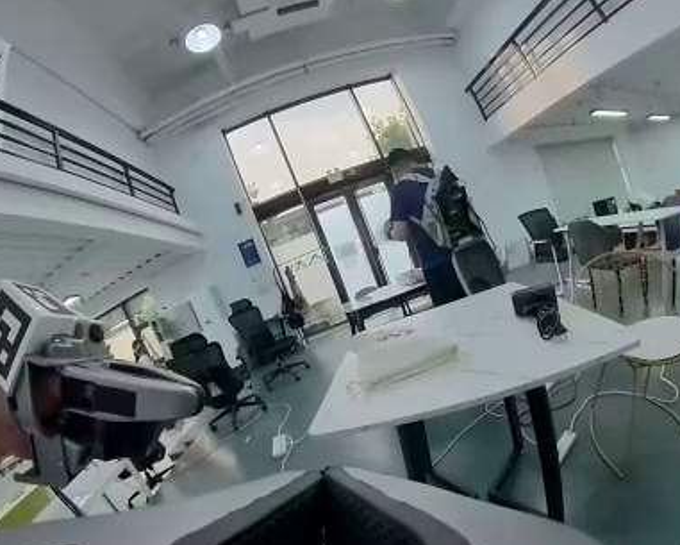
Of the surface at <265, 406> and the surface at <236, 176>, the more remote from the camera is the surface at <236, 176>.
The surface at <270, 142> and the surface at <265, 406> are 4.82 meters apart.
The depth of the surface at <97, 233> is 2.22 meters.
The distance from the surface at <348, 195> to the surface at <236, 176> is 2.13 meters.
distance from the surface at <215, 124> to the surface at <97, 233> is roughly 3.70 meters
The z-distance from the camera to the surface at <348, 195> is 5.21 meters.
